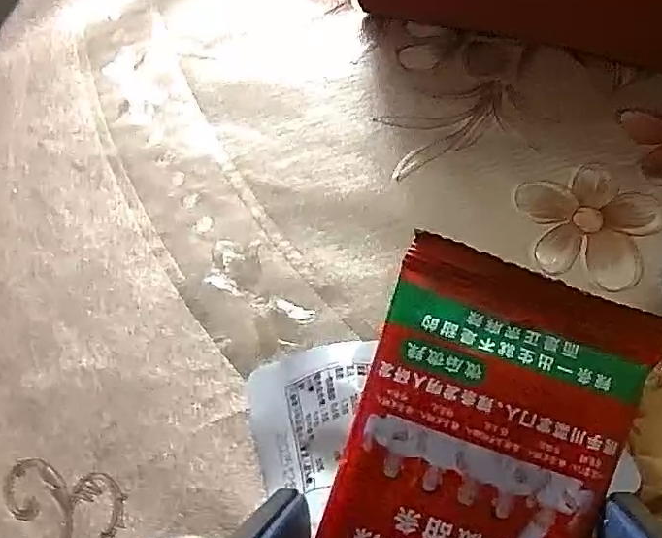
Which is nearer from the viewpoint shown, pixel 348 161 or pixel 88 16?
pixel 348 161

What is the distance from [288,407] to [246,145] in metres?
0.09

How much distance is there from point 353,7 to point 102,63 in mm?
95

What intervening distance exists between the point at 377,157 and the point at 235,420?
0.290 feet

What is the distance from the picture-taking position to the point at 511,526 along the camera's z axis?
0.436 ft

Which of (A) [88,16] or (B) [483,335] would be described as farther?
(A) [88,16]

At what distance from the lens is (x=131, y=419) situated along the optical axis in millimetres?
190

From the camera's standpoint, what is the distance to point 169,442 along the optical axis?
18.5 cm

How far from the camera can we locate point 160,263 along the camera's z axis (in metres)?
0.21

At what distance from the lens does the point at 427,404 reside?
0.14 meters

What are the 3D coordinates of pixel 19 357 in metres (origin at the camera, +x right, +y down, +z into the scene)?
(-0.095, 0.024, 0.204)

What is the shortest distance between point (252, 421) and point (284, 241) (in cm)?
5.3

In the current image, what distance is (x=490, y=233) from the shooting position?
200mm

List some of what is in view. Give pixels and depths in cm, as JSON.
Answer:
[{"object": "red packet", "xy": [478, 472], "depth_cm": 13.6}]

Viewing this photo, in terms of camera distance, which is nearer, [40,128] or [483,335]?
[483,335]

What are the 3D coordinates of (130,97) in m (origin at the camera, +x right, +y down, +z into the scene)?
(-0.072, -0.061, 0.245)

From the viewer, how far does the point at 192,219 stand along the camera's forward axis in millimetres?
216

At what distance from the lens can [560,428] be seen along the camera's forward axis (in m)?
0.13
